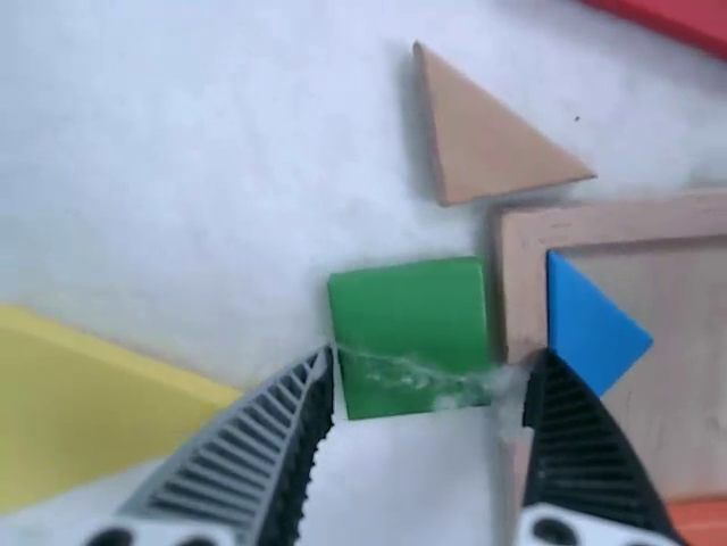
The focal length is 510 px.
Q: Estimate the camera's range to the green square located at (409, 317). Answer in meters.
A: 0.116 meters.
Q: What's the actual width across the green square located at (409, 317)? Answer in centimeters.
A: 3.5 centimeters.
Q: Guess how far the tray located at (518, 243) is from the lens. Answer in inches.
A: 4.6 inches.
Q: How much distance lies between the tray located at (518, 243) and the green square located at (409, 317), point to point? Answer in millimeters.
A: 30 millimeters.
